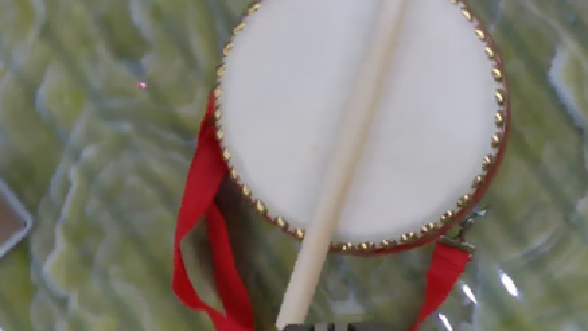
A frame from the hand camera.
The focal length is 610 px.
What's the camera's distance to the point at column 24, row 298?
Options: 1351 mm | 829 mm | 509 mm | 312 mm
509 mm

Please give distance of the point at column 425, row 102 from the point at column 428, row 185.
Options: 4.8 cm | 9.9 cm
4.8 cm

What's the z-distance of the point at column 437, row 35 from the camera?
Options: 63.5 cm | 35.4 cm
35.4 cm

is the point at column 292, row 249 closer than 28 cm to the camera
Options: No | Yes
No

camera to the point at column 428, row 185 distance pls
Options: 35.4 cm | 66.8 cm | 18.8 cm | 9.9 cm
35.4 cm

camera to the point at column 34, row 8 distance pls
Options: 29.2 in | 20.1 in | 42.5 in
20.1 in

